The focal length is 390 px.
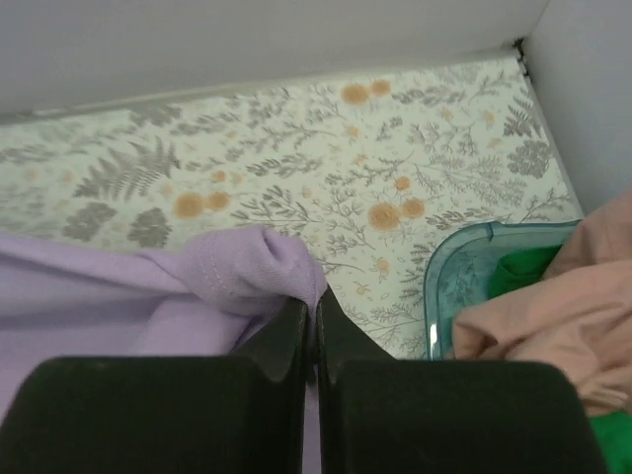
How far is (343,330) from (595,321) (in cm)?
29.7

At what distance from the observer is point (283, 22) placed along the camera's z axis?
51.9 cm

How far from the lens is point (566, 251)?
399 millimetres

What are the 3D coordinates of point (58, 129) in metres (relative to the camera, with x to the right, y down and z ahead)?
(-0.394, -0.170, 0.586)

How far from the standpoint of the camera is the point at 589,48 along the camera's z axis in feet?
1.572

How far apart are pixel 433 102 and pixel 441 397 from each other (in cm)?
59.5

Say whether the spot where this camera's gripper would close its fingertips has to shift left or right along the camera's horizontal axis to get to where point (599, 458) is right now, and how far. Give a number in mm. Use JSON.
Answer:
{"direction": "right", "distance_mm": 23}

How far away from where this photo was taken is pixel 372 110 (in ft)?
1.850

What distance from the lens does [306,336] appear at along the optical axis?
9.2 centimetres

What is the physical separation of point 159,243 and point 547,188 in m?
0.515

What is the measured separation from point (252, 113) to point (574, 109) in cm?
44.6

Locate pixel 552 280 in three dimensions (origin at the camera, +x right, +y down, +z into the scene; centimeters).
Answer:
(21.1, 3.5, 34.4)

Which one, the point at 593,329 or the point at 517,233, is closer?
the point at 593,329

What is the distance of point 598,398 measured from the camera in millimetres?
292

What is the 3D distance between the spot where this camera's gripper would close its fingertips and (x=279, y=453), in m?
0.092

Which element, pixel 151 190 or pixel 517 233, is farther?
pixel 151 190

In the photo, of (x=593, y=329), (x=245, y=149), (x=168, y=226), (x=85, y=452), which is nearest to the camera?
(x=85, y=452)

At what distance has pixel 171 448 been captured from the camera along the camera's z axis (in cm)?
2.9

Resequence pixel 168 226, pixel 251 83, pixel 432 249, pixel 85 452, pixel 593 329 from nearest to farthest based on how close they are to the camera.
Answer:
1. pixel 85 452
2. pixel 593 329
3. pixel 432 249
4. pixel 168 226
5. pixel 251 83

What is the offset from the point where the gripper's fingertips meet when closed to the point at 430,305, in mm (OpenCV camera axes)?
(112, 43, 228)

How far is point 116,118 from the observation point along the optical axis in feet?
1.928

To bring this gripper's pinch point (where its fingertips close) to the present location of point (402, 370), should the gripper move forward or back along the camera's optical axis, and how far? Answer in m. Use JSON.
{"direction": "back", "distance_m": 0.116}

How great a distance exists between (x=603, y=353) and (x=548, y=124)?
375 mm

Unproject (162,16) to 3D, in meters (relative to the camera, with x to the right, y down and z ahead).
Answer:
(-0.198, -0.289, 0.493)

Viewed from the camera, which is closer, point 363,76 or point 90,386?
point 90,386

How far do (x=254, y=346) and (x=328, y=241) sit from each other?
16.19 inches

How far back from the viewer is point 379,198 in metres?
0.513
